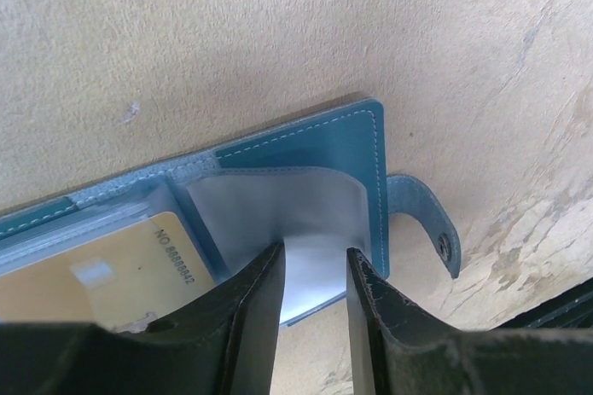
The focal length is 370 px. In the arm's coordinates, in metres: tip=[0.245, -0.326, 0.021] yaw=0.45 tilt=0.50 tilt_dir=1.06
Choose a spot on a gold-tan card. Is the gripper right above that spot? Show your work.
Gold-tan card: pixel (121, 280)
Where the gripper would land: (310, 246)
Gap right in the picture ≈ -0.065 m
Gap up in the picture ≈ 0.017 m, ignoring height (the point only appears below the landing spot because of the viewpoint)
Picture right, in the arm's axes = (cos(yaw), sin(yaw)) = (cos(0.45), sin(0.45)) = (0.900, 0.435)
Picture up, in the arm's axes = (-sin(yaw), cos(yaw)) = (-0.435, 0.900)
Move = gap right * picture right + gap up * picture up = -0.065 * (0.900, 0.435) + 0.017 * (-0.435, 0.900) = (-0.066, -0.013) m
Goal = tip + move = (0.245, -0.326) + (-0.066, -0.013) = (0.179, -0.339) m
Length of the move = sqrt((-0.066)^2 + (-0.013)^2) = 0.067 m
Lined up (within 0.02 m)? 0.067 >= 0.02, so no
